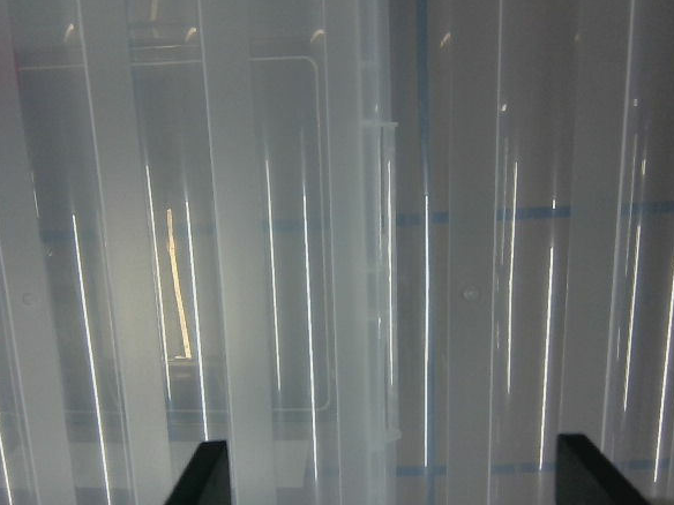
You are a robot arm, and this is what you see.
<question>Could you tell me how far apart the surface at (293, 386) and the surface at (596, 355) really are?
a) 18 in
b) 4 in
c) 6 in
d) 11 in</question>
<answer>d) 11 in</answer>
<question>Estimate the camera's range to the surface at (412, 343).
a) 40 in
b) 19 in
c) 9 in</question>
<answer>b) 19 in</answer>
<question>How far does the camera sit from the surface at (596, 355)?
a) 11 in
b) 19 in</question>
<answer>b) 19 in</answer>
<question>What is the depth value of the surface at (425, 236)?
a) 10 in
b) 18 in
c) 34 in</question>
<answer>b) 18 in</answer>
